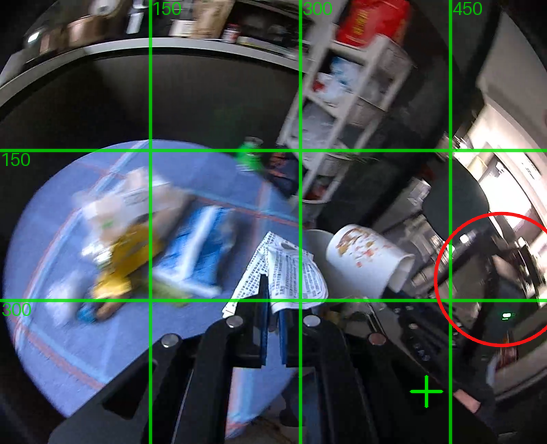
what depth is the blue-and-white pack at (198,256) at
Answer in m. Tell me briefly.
0.249 m from the camera.
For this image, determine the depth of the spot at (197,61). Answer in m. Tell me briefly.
0.727 m, roughly.
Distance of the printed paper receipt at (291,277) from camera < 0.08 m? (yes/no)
no
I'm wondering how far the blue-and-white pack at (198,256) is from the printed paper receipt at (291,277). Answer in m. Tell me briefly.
Around 0.172 m.
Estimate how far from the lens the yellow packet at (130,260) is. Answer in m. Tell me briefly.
Looks like 0.213 m.
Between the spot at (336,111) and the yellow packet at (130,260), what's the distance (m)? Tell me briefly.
Somewhere around 0.842 m.
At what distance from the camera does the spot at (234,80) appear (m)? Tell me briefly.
Estimated at 0.879 m.
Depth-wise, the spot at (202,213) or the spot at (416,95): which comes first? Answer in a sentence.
It looks like the spot at (202,213) is nearer.
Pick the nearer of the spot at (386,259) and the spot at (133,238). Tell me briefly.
The spot at (386,259), I think.
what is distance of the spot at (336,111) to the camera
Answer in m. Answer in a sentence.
It's 0.732 m away.
